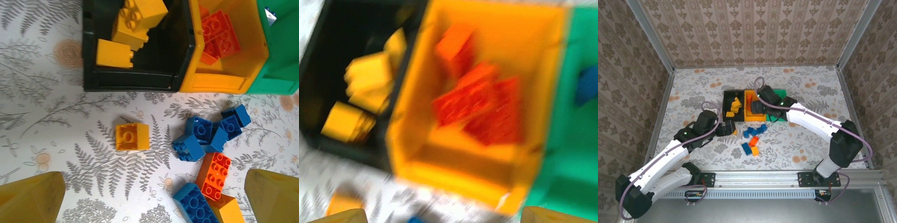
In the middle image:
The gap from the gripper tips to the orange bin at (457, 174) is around 11 cm.
